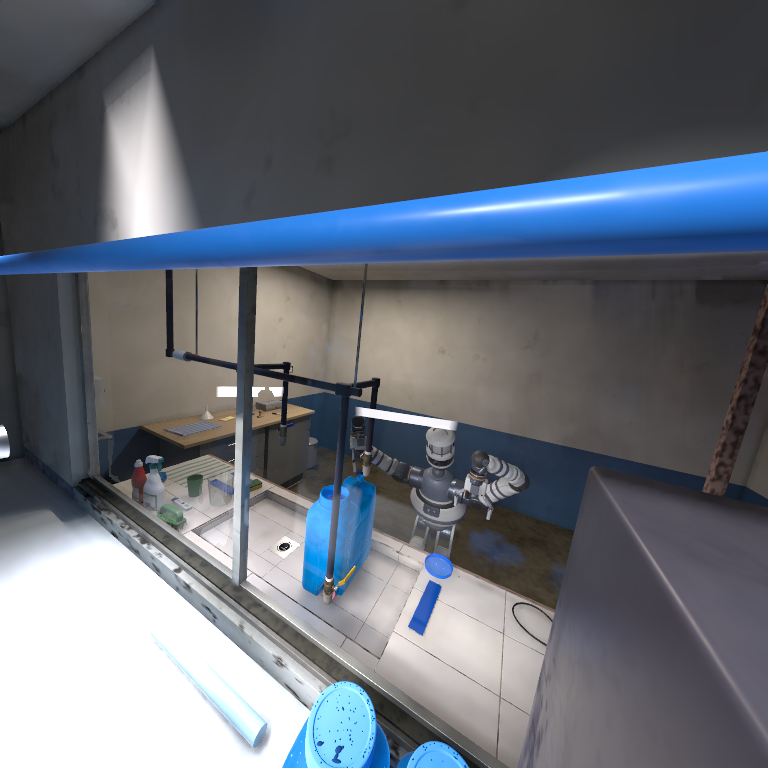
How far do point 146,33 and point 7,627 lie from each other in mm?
1752

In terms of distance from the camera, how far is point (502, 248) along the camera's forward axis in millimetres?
116

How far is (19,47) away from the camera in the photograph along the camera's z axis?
88.3 centimetres

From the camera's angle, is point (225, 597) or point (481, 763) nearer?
point (481, 763)

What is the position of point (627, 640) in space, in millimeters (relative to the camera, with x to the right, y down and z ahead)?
(186, 196, 206)

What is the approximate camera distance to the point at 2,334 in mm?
1539

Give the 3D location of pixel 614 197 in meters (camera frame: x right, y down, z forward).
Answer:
(0.079, -0.064, 0.093)

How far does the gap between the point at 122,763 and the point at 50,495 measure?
140.7cm

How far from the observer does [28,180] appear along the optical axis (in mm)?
1236

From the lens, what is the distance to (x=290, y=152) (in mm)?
563

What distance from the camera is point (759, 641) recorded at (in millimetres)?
141

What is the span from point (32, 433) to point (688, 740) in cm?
262.5

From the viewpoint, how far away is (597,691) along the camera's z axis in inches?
9.30

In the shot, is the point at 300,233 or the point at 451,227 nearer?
the point at 451,227

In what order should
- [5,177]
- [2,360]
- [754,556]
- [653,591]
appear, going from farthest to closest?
[2,360] > [5,177] > [754,556] > [653,591]

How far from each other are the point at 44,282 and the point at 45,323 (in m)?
0.194

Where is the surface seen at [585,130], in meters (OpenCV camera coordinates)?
(0.261, -0.329, 0.350)

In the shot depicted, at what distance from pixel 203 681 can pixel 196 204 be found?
49.18 inches

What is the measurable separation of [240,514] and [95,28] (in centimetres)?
151.4

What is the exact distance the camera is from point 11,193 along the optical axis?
1.355m

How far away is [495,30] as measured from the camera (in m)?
0.383

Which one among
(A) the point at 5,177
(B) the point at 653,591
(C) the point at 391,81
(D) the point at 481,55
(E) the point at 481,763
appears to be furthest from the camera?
(A) the point at 5,177

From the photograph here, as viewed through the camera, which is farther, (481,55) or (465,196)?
(481,55)
